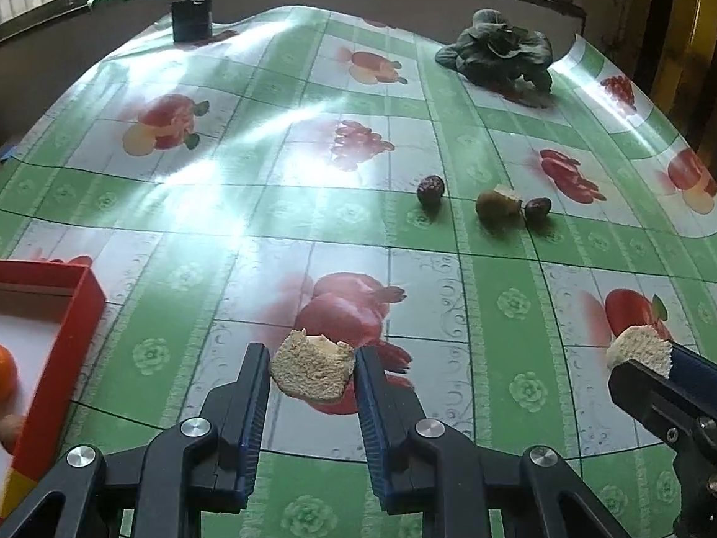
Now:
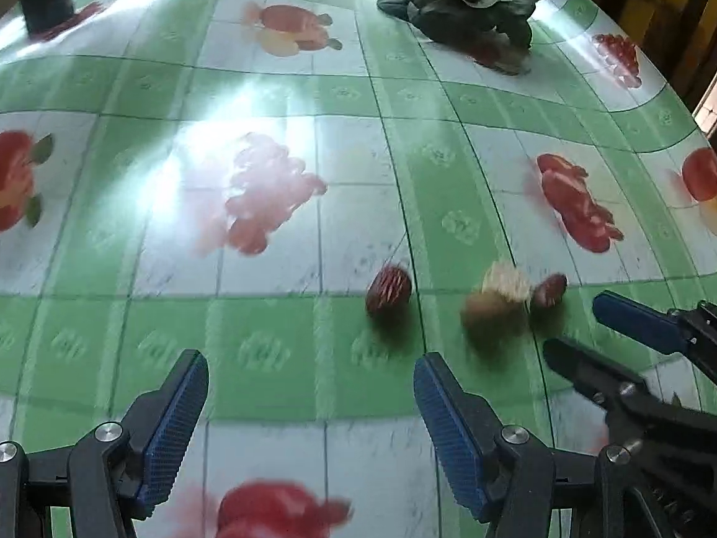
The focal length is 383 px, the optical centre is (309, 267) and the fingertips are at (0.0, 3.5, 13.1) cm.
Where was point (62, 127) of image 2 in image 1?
[215, 98]
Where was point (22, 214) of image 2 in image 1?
[182, 141]
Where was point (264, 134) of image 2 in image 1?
[355, 121]
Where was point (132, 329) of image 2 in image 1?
[266, 197]
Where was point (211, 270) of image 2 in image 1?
[321, 176]
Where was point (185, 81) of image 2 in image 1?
[300, 89]
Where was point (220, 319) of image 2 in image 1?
[326, 196]
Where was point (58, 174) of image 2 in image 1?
[212, 124]
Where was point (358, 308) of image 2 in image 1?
[412, 198]
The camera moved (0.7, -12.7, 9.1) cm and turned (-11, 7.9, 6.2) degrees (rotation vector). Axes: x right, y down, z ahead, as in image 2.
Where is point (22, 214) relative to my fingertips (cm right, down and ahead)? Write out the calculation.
Same point in image 1: (182, 141)
Lens distortion: noticeable, but triangulation still works here
Corrected for the turn = (182, 141) rotated by (11, -7.9, -6.2) degrees = (86, 62)
Parallax in y = 62 - 214 = -152 px
Pixels from centre = 62 - 267 = -205 px
Depth = (focal length * move down - pixels from centre * move ahead) / parallax = (383 * (-12.7) - (-205) * 9.1) / (-152) = (-4864.1 - (-1865.5)) / (-152) = -2998.6 / (-152) = 19.7 cm
Right of the camera: about -18.8 cm
Down from the camera: about -3.5 cm
Offset = (right, down, depth) - fingertips = (-18.8, -3.5, 19.7) - (0.0, 3.5, 13.1) = (-18.8, -7.0, 6.6) cm
Between the fingers? no
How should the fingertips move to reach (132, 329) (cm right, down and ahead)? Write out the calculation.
Same point in image 1: (266, 197)
Lens distortion: noticeable, but triangulation still works here
Corrected for the turn = (266, 197) rotated by (11, -7.9, -6.2) degrees = (195, 123)
Parallax in y = 123 - 329 = -206 px
Pixels from centre = 123 - 267 = -144 px
Depth = (focal length * move down - pixels from centre * move ahead) / parallax = (383 * (-12.7) - (-144) * 9.1) / (-206) = (-4864.1 - (-1310.4)) / (-206) = -3553.7 / (-206) = 17.3 cm
Right of the camera: about -8.8 cm
Down from the camera: about 3.0 cm
Offset = (right, down, depth) - fingertips = (-8.8, 3.0, 17.3) - (0.0, 3.5, 13.1) = (-8.8, -0.5, 4.2) cm
Between the fingers? no
